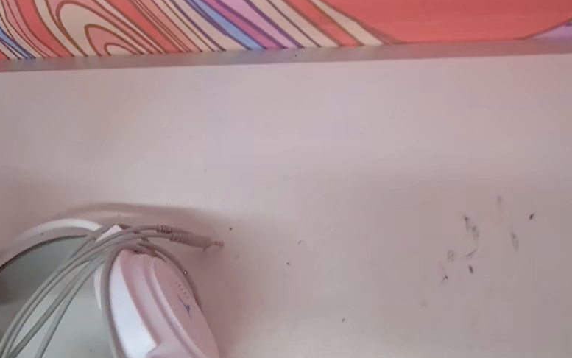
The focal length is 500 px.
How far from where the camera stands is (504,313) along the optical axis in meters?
0.320

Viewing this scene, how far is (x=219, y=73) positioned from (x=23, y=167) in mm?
212

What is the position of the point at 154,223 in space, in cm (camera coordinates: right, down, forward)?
(-11.2, 3.6, 40.2)

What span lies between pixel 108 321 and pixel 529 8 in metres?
0.408

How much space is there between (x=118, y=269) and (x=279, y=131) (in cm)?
21.1

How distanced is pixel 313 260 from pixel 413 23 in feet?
0.783

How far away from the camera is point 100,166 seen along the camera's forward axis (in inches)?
17.69

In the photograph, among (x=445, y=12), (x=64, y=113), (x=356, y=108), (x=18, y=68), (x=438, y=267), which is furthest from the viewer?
(x=18, y=68)

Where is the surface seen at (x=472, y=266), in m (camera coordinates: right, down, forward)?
(0.121, 0.056, 0.341)

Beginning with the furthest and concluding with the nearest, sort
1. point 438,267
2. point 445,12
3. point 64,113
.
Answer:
1. point 64,113
2. point 445,12
3. point 438,267

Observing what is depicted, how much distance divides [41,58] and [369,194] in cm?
44.3

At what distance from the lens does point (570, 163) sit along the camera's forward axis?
1.220ft

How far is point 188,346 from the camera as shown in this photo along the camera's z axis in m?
0.259

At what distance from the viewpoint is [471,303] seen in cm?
32.7

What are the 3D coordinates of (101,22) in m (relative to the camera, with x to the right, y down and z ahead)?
(-0.205, -0.160, 0.539)

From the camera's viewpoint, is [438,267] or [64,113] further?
[64,113]

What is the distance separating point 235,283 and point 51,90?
322 millimetres

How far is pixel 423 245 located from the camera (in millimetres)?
354

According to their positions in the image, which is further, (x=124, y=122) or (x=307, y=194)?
(x=124, y=122)

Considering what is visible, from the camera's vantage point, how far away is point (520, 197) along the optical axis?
14.31 inches

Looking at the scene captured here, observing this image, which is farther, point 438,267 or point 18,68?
point 18,68

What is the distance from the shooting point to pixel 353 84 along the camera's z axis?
1.481 feet

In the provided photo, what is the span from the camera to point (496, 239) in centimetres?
34.9
